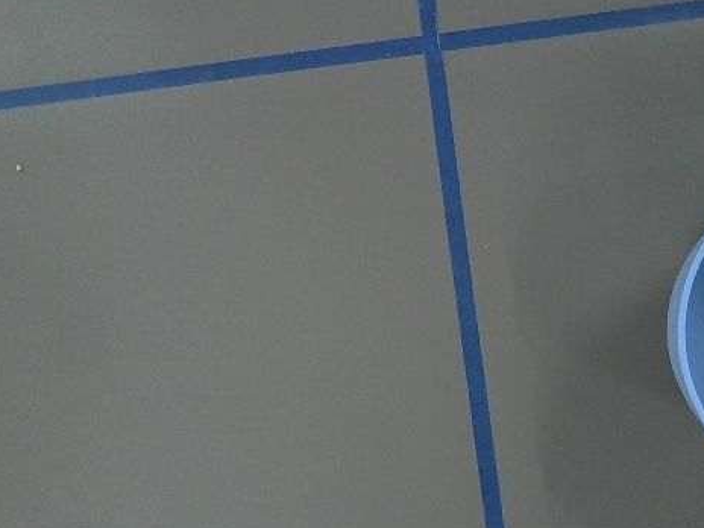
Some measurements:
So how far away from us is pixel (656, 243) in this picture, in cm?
I'd estimate 37.3 centimeters.

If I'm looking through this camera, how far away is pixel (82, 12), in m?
It's 0.407 meters away.

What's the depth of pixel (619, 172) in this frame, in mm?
Depth: 376 millimeters.

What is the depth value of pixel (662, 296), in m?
Close to 0.371 meters.

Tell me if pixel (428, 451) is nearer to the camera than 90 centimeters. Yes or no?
yes

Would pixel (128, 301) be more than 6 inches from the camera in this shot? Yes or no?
yes

